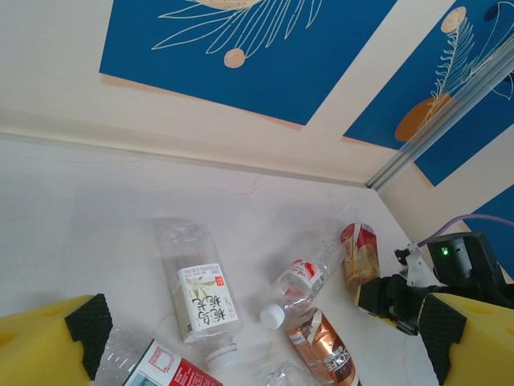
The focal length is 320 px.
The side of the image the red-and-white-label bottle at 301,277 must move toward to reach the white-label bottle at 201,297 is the left.
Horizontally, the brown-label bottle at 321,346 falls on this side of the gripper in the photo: right
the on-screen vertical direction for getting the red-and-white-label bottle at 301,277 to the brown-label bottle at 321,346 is down
